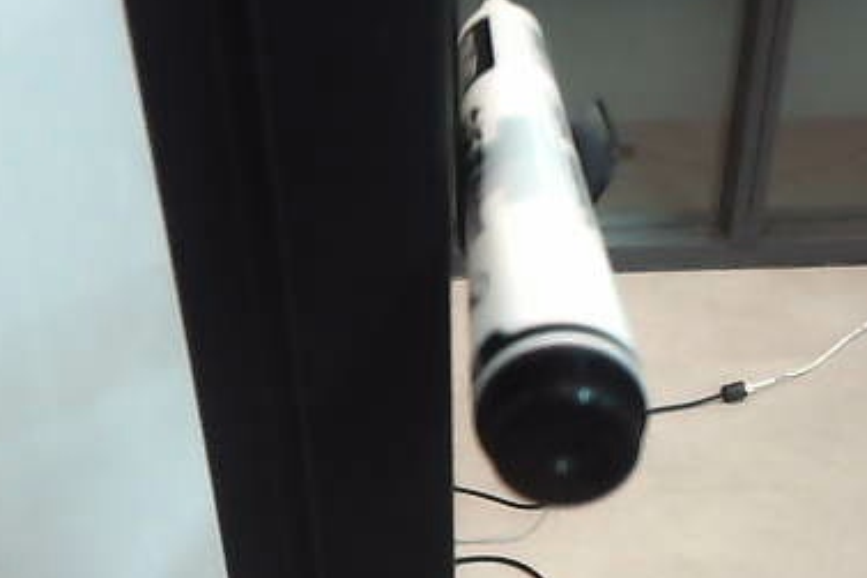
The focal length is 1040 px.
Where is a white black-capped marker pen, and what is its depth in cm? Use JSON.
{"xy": [539, 275], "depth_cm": 9.6}
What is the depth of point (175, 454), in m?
0.16
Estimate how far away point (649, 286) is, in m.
1.85
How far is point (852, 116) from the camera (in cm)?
175.5
